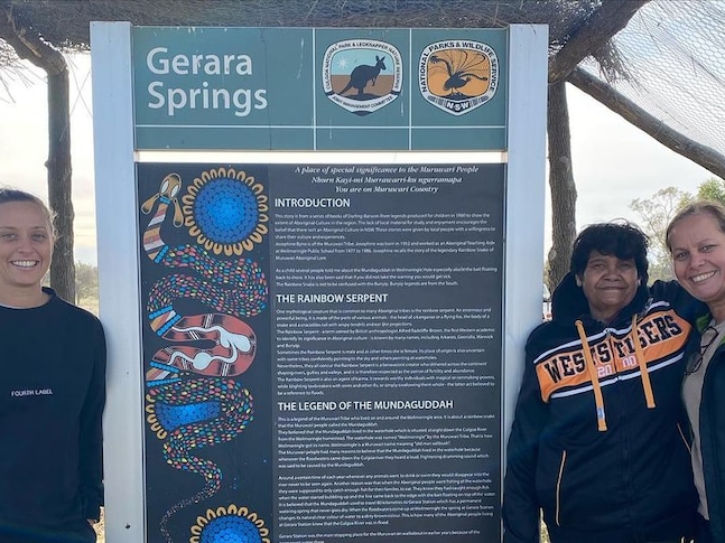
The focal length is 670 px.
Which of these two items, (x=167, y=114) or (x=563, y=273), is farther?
(x=563, y=273)

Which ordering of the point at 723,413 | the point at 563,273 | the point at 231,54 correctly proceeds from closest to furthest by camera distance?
the point at 723,413 < the point at 231,54 < the point at 563,273

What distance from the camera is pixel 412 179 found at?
2543 millimetres

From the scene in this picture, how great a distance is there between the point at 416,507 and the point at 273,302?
993 millimetres

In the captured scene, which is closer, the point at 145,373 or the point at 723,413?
the point at 723,413

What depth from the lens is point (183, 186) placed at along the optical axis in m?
2.52

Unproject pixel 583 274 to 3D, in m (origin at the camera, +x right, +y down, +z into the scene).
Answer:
(0.85, 0.01, 2.55)

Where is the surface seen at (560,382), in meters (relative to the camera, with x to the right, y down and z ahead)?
(0.72, 0.40, 2.42)

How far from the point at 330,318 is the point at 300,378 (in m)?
0.26

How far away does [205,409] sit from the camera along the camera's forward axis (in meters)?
2.57

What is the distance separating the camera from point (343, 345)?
2.57 metres

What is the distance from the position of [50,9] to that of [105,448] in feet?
5.96

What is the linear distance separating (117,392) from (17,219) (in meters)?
0.72

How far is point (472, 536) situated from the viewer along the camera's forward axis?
8.72 feet

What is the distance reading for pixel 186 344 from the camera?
255 cm

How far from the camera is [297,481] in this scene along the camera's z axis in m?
2.61

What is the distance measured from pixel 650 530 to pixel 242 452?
152 cm

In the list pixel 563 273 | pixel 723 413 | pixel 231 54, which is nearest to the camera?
pixel 723 413

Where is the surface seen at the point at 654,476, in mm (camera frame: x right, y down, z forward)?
(1023, 717, 2319)

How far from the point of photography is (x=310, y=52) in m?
2.52

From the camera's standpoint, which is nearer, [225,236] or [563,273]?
[225,236]

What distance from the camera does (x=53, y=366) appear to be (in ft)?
7.79

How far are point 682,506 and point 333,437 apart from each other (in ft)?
4.23
